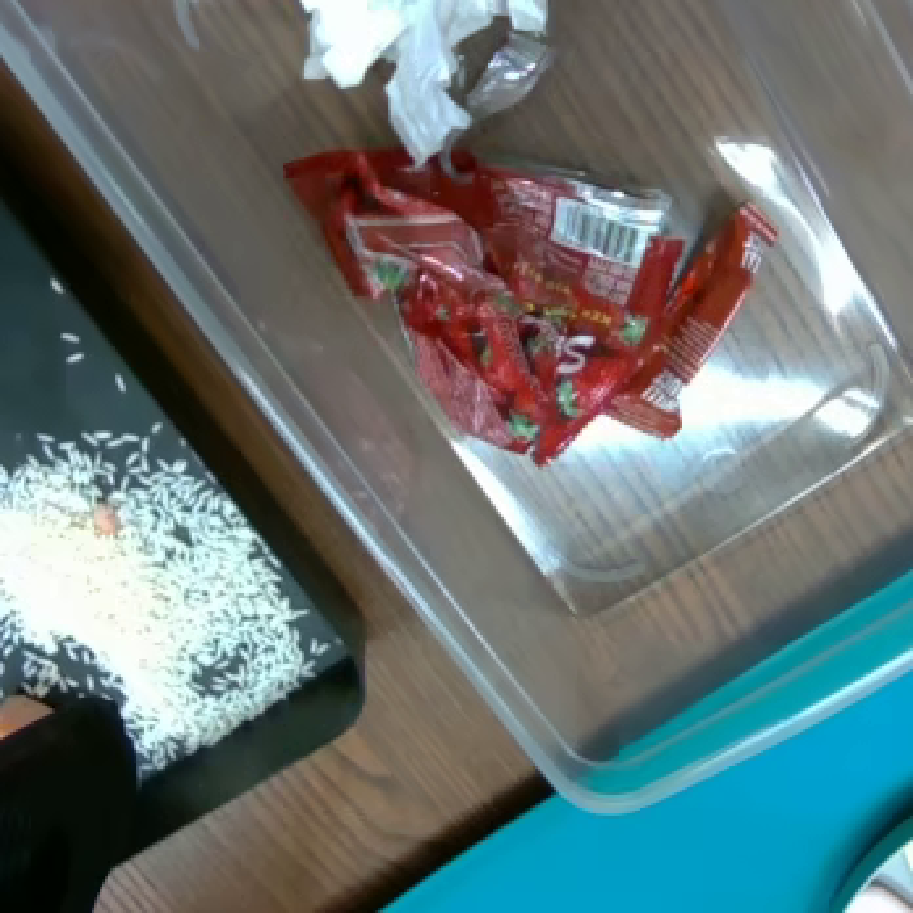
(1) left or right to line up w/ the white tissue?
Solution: Left
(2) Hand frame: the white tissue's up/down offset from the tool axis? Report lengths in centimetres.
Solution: 7.6cm up
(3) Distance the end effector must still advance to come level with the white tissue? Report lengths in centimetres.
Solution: ~19.5cm
